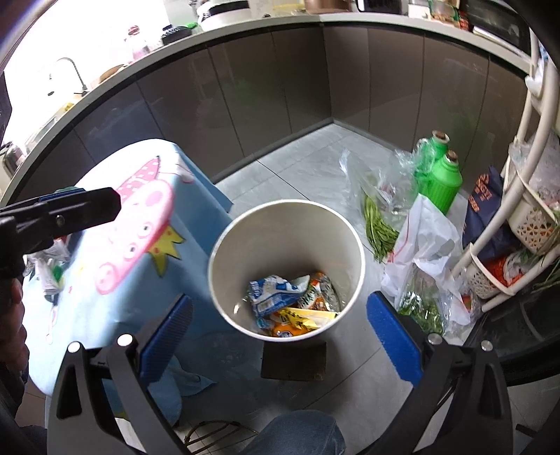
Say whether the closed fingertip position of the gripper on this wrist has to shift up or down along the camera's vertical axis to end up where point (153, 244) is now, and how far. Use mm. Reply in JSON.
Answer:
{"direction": "up", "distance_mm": 25}

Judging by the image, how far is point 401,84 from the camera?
0.73 m

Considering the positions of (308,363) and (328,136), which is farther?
(328,136)

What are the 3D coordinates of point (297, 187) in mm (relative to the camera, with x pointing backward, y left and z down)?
(-1025, -82, -222)

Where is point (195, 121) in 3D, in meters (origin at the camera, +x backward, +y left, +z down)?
(-0.861, 0.400, -0.522)

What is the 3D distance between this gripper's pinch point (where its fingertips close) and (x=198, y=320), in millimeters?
174

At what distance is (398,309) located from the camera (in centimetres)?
57.8

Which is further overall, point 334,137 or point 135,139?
point 334,137

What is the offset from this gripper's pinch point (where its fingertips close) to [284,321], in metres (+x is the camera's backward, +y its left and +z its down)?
(-0.262, -0.006, 0.135)

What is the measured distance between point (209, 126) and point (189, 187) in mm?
817

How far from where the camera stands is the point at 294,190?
1015 mm

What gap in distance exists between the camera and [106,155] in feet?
2.22

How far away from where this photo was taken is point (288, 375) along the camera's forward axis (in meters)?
0.38

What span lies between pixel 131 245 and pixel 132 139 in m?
0.84

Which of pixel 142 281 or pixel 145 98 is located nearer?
pixel 142 281

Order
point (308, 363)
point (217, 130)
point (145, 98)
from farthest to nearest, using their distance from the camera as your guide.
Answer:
1. point (217, 130)
2. point (145, 98)
3. point (308, 363)

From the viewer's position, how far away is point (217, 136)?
3.207 ft

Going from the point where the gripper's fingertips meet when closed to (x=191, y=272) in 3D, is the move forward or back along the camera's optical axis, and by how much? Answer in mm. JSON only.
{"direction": "forward", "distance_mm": 99}

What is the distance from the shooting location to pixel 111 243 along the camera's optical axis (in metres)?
0.20

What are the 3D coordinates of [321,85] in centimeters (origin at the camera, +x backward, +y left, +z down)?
(-109.6, -25.1, -92.0)

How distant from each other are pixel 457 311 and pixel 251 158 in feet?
4.05

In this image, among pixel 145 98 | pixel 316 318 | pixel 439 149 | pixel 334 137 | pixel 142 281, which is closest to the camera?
pixel 142 281

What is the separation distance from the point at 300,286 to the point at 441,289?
19.67 inches

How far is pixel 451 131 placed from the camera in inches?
26.31

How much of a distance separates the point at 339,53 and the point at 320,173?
74.9 centimetres

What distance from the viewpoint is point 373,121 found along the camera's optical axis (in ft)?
3.48

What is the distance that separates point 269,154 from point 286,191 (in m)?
0.37
